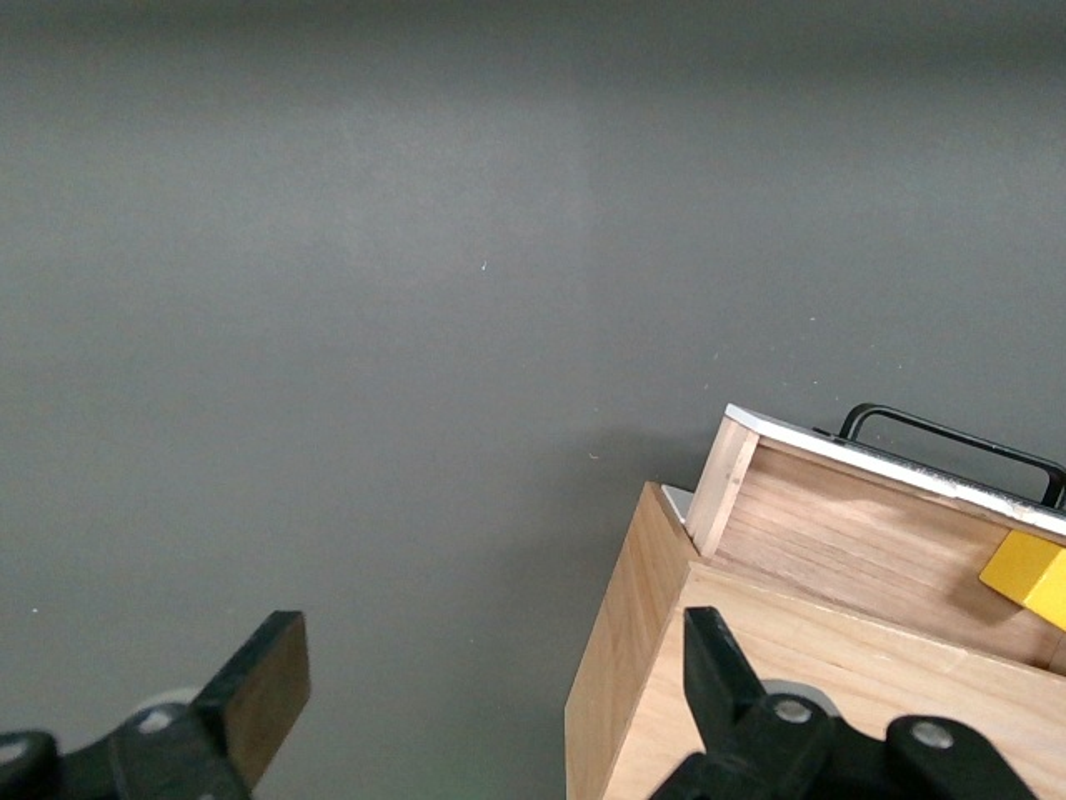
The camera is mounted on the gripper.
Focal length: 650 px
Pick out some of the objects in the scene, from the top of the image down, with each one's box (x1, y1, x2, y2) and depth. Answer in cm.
1. wooden drawer box: [566, 407, 1066, 800], 49.8 cm
2. yellow block: [979, 530, 1066, 630], 46.2 cm

